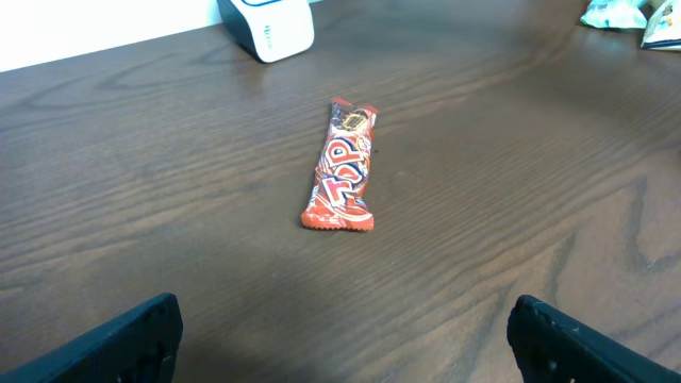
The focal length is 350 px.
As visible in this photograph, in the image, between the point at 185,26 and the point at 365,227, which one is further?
the point at 185,26

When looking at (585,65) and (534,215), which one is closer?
(534,215)

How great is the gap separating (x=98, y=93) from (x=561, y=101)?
21.19 inches

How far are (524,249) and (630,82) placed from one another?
342 mm

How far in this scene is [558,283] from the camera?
247 mm

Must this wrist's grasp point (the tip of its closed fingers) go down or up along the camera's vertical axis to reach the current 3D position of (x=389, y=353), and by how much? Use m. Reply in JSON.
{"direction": "down", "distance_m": 0.066}

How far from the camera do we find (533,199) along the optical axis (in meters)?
0.301

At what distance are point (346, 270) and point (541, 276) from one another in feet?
0.467

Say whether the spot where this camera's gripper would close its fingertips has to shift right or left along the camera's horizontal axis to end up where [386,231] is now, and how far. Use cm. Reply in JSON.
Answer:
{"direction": "right", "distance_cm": 3.5}

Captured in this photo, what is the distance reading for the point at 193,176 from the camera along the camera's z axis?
30.8 centimetres

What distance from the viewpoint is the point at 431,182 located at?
0.311 m

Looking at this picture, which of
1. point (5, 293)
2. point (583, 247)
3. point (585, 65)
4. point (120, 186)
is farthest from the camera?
point (585, 65)

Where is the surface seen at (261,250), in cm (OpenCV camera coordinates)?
(-6.1, 4.3, 25.8)

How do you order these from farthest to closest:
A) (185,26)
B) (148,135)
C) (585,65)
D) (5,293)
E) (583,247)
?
(185,26) → (585,65) → (148,135) → (583,247) → (5,293)

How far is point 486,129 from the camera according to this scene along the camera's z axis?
365 millimetres

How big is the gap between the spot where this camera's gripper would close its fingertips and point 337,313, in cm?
14.1

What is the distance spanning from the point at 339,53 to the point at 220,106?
18.3 centimetres

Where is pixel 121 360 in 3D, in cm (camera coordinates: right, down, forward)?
(-5.0, 3.8, 7.7)

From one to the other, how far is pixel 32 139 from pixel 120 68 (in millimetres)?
142

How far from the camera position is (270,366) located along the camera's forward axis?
205 mm

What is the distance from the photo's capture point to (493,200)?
0.298 m

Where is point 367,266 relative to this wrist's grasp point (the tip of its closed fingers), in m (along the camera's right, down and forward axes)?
(0.019, 0.020, 0.157)

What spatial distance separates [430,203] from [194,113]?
264 millimetres

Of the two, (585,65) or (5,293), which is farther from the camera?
(585,65)

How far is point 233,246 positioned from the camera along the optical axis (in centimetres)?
26.1

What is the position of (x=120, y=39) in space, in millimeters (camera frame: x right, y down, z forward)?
(-307, -210, 471)

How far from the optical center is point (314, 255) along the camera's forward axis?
257 millimetres
